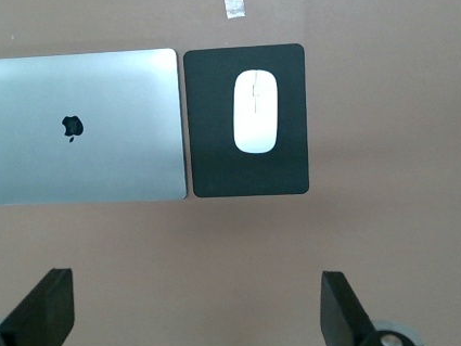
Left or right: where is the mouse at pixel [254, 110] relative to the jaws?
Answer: Right.
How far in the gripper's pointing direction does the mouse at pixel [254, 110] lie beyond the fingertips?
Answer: About 41.4 cm.
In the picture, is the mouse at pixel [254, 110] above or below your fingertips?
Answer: Above.
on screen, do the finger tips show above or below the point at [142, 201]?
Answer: Below.
